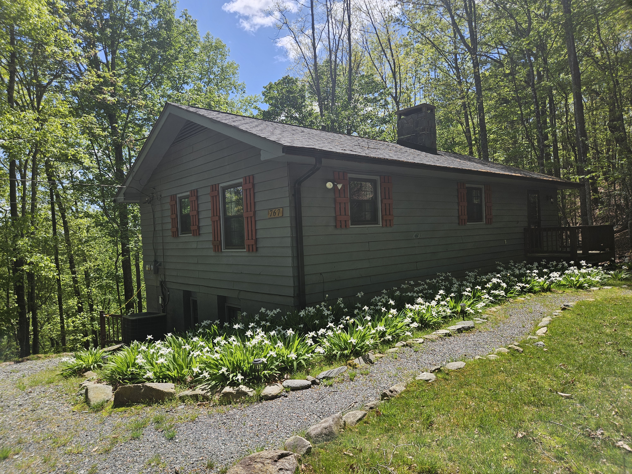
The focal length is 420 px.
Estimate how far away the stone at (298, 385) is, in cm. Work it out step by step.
Edges: (282, 384), (311, 384)
Real size ≈ 31.6 cm
Apparent size = 311 − 282 = 29 px
Distance = focal length × real size ÷ apparent size = 420 × 31.6 ÷ 29 = 457.7 cm
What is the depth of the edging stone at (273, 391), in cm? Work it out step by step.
Edges: (260, 394), (283, 389)
Real size ≈ 24.1 cm
Apparent size = √((283 − 260)² + (394 − 389)²) = 24 px
Distance = focal length × real size ÷ apparent size = 420 × 24.1 ÷ 24 = 421.8 cm
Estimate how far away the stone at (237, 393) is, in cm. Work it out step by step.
Edges: (220, 394), (254, 391)
Real size ≈ 35.2 cm
Apparent size = √((254 − 220)² + (394 − 391)²) = 34 px
Distance = focal length × real size ÷ apparent size = 420 × 35.2 ÷ 34 = 434.8 cm
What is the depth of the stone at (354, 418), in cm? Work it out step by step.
Edges: (345, 423), (366, 412)
Real size ≈ 20.5 cm
Apparent size = √((366 − 345)² + (423 − 412)²) = 24 px
Distance = focal length × real size ÷ apparent size = 420 × 20.5 ÷ 24 = 358.8 cm
